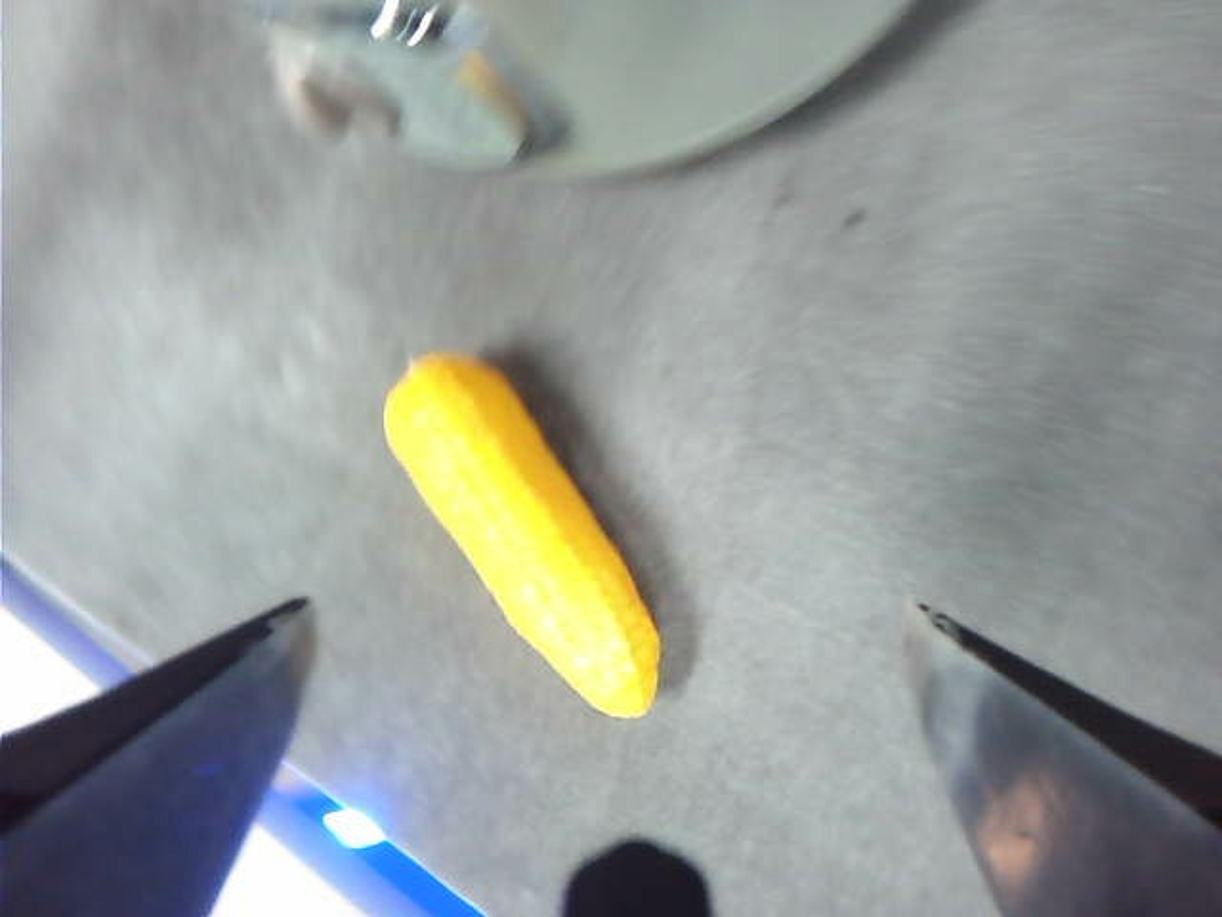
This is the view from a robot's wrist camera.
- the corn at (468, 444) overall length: 13.4cm
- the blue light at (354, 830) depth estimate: 31.0cm
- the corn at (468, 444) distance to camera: 27.1cm
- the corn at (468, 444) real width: 4.0cm
